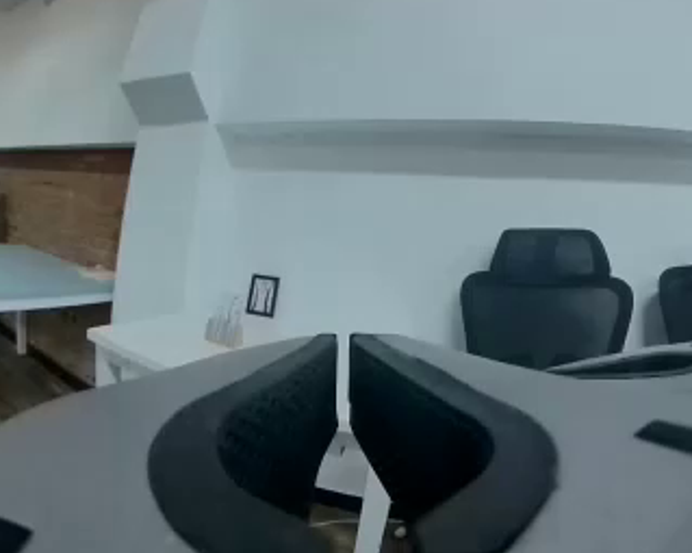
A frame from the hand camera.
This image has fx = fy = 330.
Distance of the point at (189, 230) from the lens? [mm]
1121

Measure how far the stand at (224, 326) and the point at (443, 42) are from each other. [mm]
1117

Let me know whether the stand at (224, 326) is farther from the camera than 400 millimetres. True or false?
true

Tell which is farther away: the point at (443, 42) or the point at (207, 224).
point at (207, 224)

